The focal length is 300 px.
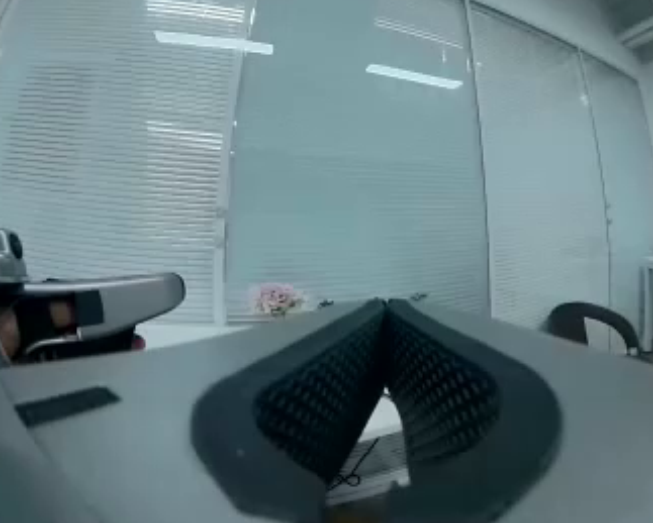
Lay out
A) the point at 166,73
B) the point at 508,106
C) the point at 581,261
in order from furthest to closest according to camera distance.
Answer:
the point at 581,261 → the point at 508,106 → the point at 166,73

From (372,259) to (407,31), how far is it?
1051 millimetres

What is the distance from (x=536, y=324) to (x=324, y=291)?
1115 millimetres

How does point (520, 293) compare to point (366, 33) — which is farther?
point (520, 293)

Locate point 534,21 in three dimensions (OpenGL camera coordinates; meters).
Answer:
(1.290, 1.441, -1.205)

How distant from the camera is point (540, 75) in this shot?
1.282m

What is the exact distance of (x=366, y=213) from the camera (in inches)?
45.36

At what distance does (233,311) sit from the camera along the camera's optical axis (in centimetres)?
107.1

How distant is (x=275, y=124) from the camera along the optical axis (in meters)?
1.038

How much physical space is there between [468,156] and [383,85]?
51.0 cm

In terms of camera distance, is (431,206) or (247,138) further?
(431,206)

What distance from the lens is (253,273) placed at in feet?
3.567

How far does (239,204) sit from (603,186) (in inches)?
85.08

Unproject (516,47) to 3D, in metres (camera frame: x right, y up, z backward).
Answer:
(1.084, 1.184, -1.227)

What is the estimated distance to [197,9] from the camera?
90.6 cm

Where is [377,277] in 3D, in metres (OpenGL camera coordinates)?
(0.190, -0.066, -1.192)

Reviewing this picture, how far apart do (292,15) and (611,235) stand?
231.7 cm

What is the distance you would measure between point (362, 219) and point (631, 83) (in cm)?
290.6

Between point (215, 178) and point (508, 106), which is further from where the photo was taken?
point (508, 106)

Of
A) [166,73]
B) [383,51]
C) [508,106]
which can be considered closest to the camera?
[166,73]

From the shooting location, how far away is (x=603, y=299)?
154.2cm

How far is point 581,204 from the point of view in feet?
4.671

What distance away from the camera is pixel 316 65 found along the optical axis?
1033 mm
